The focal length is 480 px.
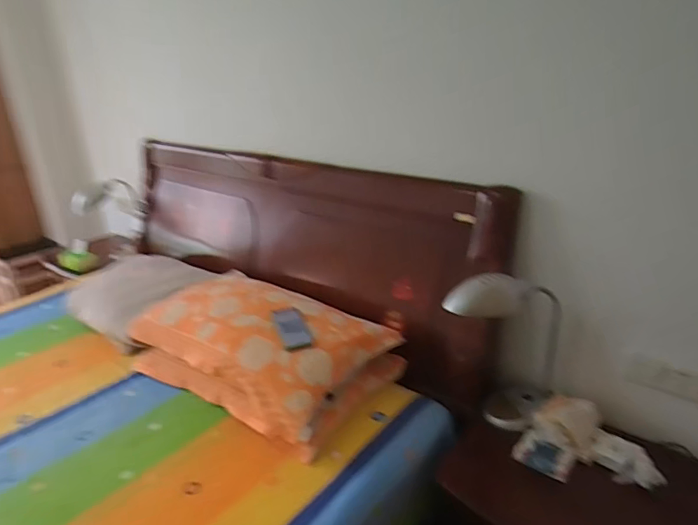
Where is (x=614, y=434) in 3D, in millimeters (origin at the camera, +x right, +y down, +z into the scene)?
(619, 401, 1115)

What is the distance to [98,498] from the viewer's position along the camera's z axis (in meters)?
1.070

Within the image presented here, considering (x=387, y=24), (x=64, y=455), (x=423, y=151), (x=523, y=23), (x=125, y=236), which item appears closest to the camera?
(x=64, y=455)

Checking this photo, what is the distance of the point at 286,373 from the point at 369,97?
1167 mm

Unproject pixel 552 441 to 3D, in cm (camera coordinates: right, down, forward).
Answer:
(45.3, 39.7, 106.7)

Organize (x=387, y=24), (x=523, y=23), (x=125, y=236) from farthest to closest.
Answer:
(x=125, y=236) > (x=387, y=24) > (x=523, y=23)

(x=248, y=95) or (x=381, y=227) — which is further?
(x=248, y=95)

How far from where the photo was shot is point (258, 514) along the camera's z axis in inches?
38.54

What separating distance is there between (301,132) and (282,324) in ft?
3.456

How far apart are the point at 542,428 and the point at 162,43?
1.952 m

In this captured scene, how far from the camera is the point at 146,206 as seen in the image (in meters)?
2.226

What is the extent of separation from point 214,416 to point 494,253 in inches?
33.36

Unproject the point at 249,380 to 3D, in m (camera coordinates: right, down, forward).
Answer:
(-0.241, 0.283, 1.165)

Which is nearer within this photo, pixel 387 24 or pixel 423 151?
pixel 387 24

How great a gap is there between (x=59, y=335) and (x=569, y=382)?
5.504 feet

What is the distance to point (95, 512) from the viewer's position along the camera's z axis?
1.027 meters

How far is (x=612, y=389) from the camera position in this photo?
1225 mm

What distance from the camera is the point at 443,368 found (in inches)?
50.13

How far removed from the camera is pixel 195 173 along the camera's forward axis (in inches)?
79.93

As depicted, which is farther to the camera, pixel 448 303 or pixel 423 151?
pixel 423 151

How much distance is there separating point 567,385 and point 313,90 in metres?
1.413

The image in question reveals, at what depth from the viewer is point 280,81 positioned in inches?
76.60

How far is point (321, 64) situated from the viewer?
1.874 meters
